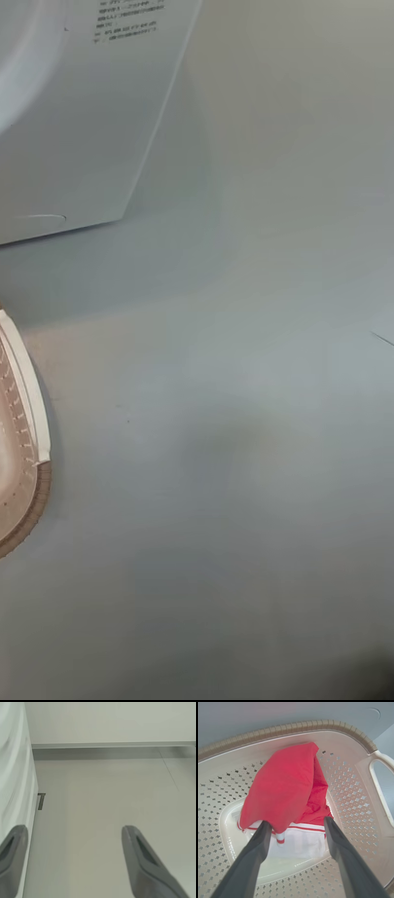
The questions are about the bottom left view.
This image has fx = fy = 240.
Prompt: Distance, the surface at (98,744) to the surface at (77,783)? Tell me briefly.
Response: approx 16.5 cm

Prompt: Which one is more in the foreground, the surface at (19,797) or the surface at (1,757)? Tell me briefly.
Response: It looks like the surface at (1,757) is nearer.

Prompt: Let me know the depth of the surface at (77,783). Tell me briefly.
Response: Estimated at 86.1 cm.

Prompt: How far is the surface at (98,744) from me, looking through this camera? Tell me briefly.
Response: Approximately 90.4 cm.

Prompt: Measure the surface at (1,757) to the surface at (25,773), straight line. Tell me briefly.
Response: About 20.2 cm, straight-line.

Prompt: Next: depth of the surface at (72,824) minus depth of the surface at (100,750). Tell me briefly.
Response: Depth difference is -35.9 cm.

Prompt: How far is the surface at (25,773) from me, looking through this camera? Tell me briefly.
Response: The depth is 60.9 cm.

